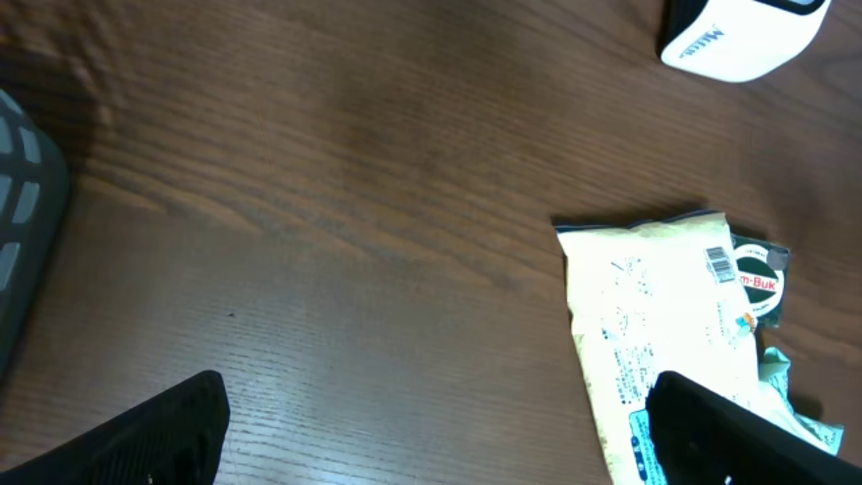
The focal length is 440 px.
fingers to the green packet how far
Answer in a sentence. It's 34.7 cm.
